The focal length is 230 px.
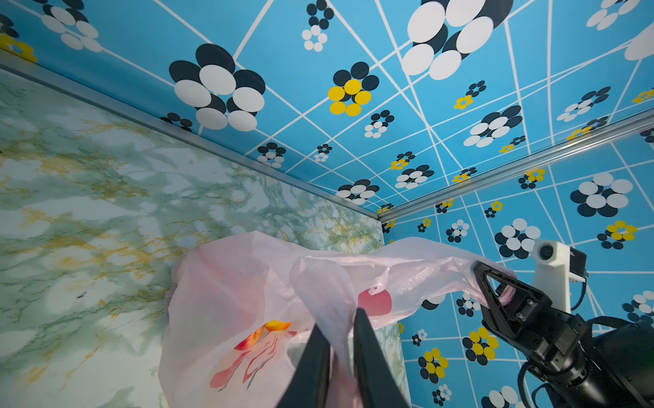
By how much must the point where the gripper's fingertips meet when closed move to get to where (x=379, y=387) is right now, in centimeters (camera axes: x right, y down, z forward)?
(1.1, -0.4, -3.6)

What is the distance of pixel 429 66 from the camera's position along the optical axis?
413 millimetres

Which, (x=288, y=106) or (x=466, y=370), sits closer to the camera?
(x=288, y=106)

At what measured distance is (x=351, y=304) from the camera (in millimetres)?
81

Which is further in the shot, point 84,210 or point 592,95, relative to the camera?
point 592,95

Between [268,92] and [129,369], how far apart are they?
423 mm

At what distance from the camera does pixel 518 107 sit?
53.1cm

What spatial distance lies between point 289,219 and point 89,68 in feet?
1.37

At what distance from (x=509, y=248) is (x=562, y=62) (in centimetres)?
49.0

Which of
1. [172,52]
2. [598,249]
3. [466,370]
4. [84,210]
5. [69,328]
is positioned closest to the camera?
[69,328]

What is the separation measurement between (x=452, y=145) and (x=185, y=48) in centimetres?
61.3

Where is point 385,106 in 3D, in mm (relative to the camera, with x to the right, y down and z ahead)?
(94, -164, 484)

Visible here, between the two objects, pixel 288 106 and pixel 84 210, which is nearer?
pixel 84 210

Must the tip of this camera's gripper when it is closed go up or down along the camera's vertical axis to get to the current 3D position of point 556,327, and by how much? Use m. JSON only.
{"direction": "down", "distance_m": 0.095}

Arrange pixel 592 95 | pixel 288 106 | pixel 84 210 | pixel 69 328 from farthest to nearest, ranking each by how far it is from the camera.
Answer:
pixel 592 95, pixel 288 106, pixel 84 210, pixel 69 328

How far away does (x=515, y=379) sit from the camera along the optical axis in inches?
24.52

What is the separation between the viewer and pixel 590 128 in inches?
24.73

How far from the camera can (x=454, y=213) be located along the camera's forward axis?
0.83 meters

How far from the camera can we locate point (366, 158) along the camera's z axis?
2.080ft

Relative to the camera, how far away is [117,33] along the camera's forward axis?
31.4 cm

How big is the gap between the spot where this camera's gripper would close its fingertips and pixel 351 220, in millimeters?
695

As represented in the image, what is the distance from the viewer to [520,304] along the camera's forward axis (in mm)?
280

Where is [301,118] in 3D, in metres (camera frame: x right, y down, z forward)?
(-0.084, -0.142, 0.482)

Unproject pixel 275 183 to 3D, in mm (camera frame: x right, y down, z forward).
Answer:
(-166, -16, 575)

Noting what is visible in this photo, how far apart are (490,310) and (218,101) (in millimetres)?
531

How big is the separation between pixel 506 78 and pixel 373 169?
36.0 centimetres

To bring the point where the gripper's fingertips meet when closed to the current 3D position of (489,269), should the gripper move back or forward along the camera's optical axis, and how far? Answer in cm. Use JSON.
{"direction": "forward", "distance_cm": 20.0}
